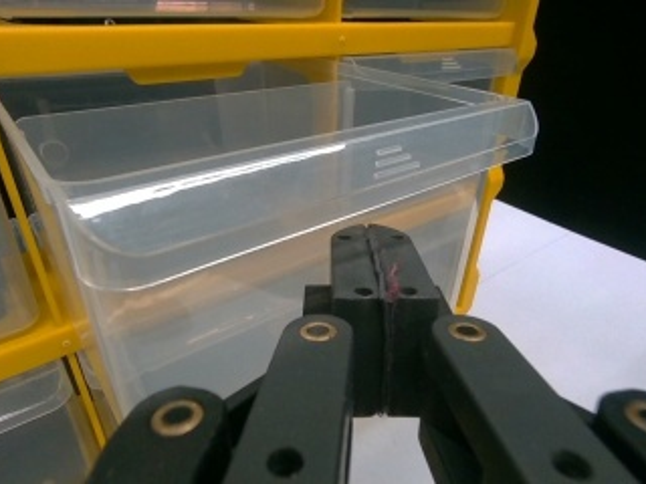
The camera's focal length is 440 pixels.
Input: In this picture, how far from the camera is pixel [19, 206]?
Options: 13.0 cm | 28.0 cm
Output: 13.0 cm
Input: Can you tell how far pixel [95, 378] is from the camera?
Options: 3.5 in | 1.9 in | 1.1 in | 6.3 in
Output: 6.3 in
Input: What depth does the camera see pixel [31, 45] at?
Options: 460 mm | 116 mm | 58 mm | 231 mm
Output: 116 mm
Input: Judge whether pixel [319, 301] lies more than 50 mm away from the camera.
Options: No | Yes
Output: Yes
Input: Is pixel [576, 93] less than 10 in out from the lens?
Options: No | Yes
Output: No
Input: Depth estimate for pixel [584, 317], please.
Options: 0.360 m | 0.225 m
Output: 0.360 m
